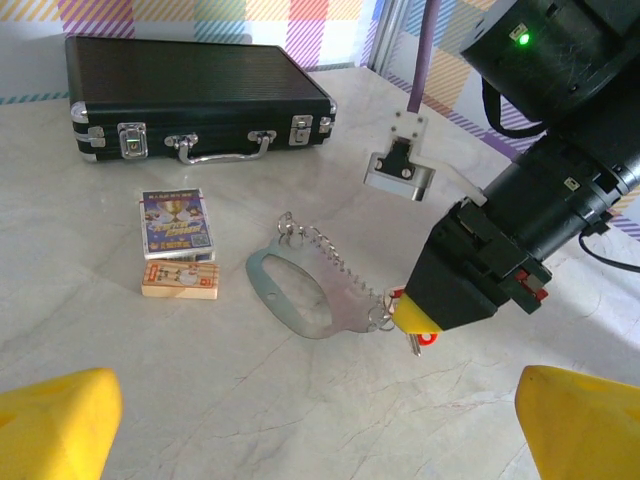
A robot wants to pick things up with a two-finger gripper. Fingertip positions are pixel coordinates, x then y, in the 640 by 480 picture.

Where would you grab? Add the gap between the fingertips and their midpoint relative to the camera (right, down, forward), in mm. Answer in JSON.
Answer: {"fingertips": [[130, 248], [222, 242]], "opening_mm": 81, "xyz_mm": [-125, 4, 362]}

